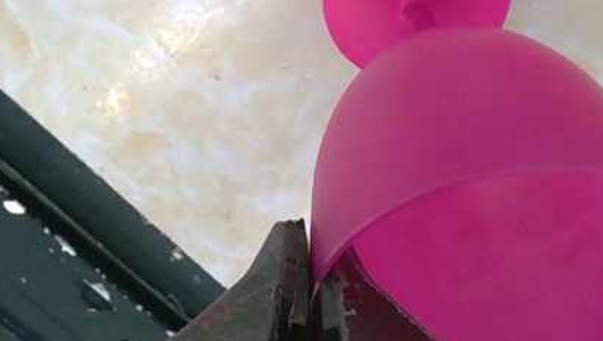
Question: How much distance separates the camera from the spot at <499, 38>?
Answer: 132 millimeters

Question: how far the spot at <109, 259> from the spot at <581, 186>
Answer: 268 millimeters

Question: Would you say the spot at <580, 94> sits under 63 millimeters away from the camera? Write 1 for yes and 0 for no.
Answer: 0

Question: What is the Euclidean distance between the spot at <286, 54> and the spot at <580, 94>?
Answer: 196 millimeters

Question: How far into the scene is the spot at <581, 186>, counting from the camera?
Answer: 148 millimeters

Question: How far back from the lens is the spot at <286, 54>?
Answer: 296 millimeters

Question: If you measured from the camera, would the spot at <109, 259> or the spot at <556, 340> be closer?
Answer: the spot at <556, 340>

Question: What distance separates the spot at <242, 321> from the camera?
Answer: 87 millimeters

